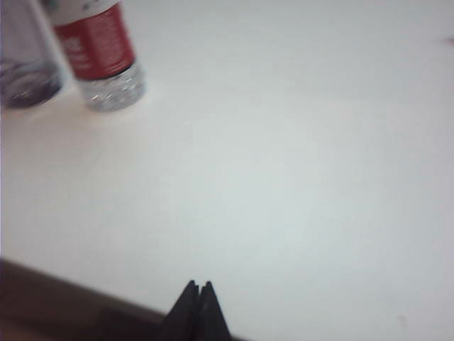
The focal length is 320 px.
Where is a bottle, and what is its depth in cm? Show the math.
Location: (89, 26)
Edges: (68, 60), (127, 34)
Size in the image = sqrt((127 - 68)^2 + (60 - 34)^2) = 64 px
Physical size: about 5.7 cm
Distance from the camera = focal length * physical size / size in the image = 320 * 5.7 / 64 = 28.5 cm
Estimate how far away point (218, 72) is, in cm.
35.3
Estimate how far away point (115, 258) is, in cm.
20.6
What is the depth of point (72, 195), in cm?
25.0
